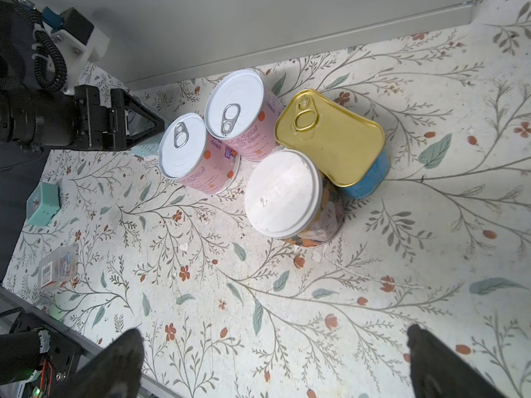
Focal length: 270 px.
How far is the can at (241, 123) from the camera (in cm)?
25.4
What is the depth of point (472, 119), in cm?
22.3
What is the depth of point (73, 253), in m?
0.46
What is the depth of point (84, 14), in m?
0.35
